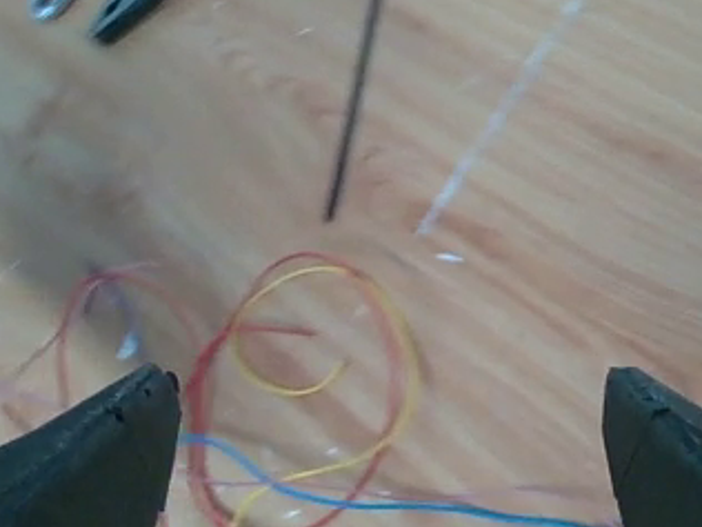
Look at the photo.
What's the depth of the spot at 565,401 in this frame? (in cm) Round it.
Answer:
34
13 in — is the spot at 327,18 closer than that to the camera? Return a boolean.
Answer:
False
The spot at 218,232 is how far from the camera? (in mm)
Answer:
430
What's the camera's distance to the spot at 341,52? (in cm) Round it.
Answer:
46
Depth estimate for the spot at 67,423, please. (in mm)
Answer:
117
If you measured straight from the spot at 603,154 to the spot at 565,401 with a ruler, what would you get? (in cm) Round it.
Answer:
11
